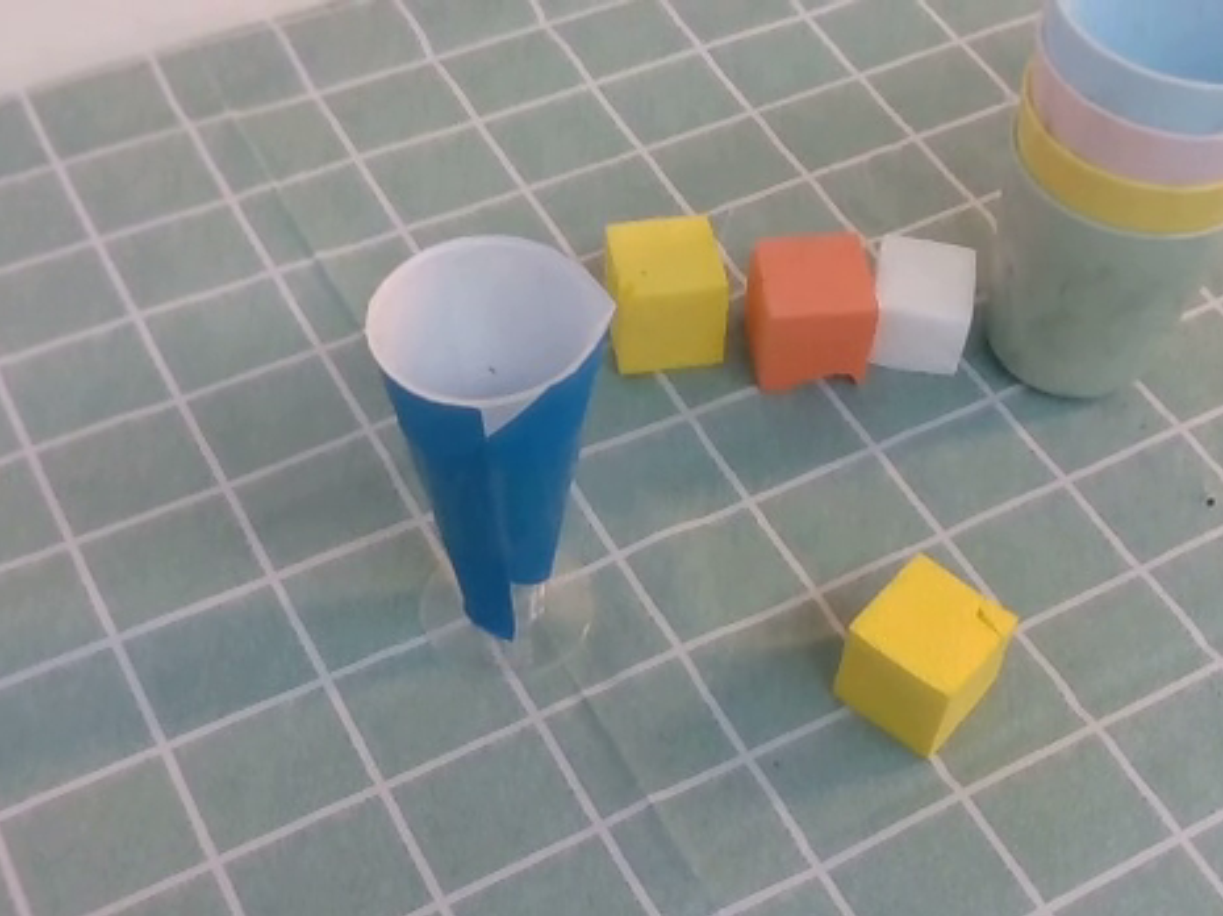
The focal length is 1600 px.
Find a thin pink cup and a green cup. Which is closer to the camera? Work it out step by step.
Thin pink cup: pixel (1150, 156), depth ≈ 44.4 cm
Green cup: pixel (1090, 296), depth ≈ 49.5 cm
Comparison: 44.4 < 49.5
Closer to the camera: thin pink cup
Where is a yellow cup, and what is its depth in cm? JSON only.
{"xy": [1108, 198], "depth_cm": 46.0}
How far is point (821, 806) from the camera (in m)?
0.459
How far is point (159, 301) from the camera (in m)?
0.550
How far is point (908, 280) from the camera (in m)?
0.525
